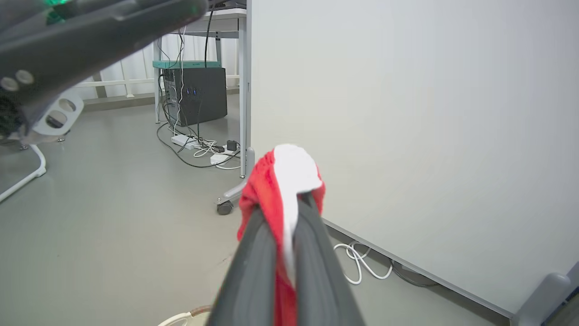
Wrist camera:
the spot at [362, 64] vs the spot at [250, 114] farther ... the spot at [250, 114]
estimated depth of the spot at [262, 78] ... 31.2 inches
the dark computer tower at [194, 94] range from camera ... 72.5 inches
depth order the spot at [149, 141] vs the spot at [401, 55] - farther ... the spot at [149, 141]
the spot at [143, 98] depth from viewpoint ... 95.0 inches
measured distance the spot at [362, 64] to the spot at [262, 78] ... 14.3 inches
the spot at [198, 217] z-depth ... 35.1 inches
